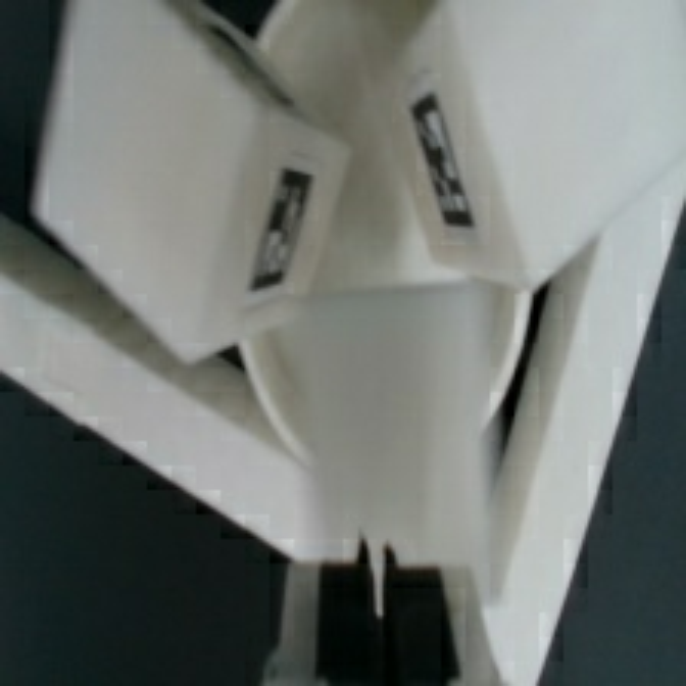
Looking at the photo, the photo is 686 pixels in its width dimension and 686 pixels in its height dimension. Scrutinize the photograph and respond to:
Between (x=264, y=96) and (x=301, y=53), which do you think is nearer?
(x=264, y=96)

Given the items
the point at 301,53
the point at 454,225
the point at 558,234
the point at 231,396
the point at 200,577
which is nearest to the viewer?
the point at 558,234

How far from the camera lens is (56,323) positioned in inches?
6.65

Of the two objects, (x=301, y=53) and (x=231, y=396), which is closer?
(x=301, y=53)

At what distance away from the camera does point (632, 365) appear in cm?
15.2

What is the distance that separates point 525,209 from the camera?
0.087 meters

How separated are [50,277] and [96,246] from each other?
0.112m

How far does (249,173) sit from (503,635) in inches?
5.22

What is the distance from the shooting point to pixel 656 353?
178mm

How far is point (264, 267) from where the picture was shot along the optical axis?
4.35 inches

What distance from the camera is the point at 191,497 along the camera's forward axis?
20.5cm

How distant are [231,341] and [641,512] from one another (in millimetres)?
165

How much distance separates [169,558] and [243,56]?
148 mm

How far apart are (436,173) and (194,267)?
6.0 cm

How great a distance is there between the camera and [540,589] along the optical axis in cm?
16.6

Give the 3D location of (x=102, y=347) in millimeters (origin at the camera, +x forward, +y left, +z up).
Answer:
(170, 86, -2)

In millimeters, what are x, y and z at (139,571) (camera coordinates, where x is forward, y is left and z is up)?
(212, 91, -57)

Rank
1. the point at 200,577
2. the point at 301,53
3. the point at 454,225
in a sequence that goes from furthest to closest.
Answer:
the point at 200,577 > the point at 301,53 > the point at 454,225

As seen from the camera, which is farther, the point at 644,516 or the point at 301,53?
the point at 644,516

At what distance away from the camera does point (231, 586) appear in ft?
0.687

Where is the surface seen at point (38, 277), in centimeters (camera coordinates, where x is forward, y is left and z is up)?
(17.9, 11.4, 1.3)

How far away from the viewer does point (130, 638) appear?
0.218 m

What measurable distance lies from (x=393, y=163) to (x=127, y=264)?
99 millimetres
